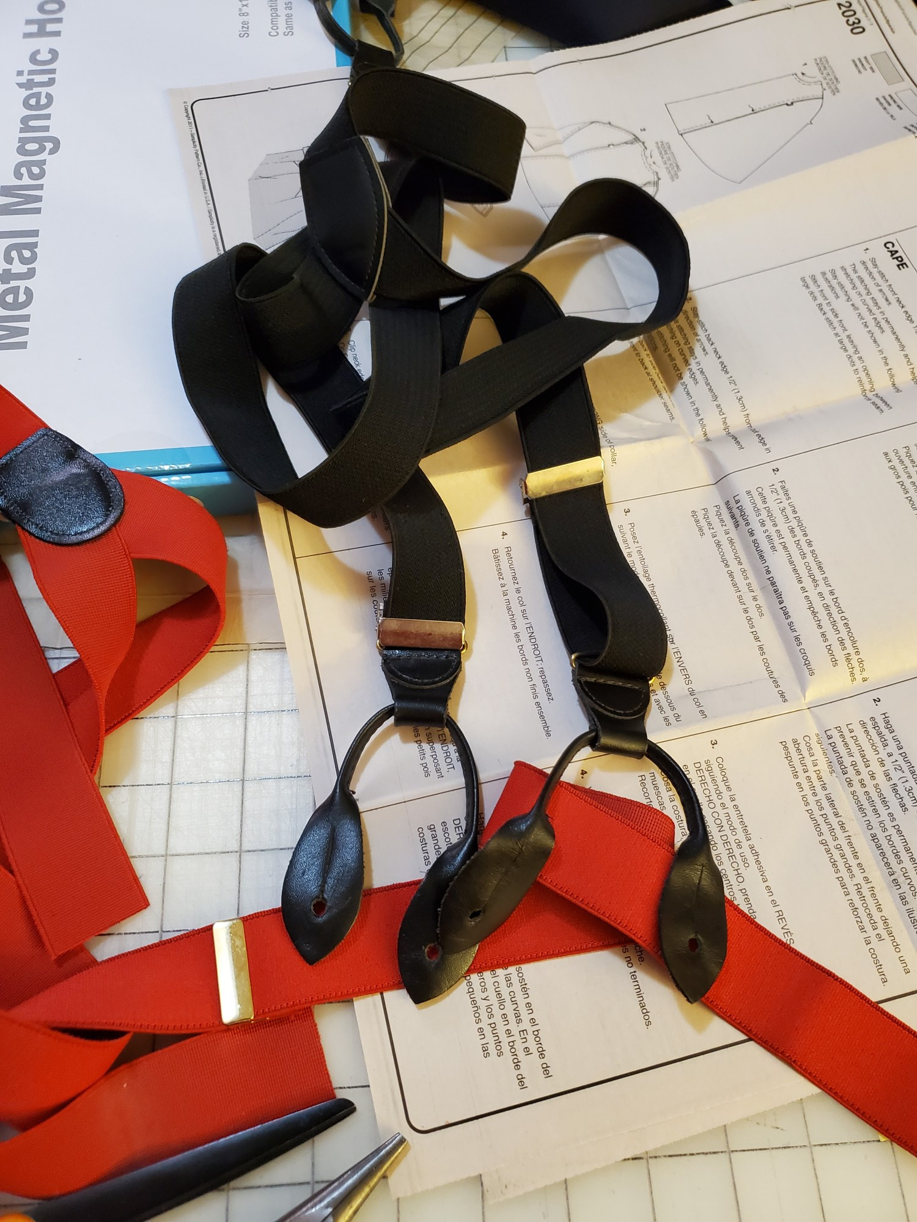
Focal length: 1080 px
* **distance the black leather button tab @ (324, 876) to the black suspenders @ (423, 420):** 7 inches
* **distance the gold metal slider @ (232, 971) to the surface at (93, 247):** 13 inches
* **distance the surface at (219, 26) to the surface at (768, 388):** 13 inches
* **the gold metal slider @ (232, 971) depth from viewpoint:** 15 inches
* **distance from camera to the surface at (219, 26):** 22 inches
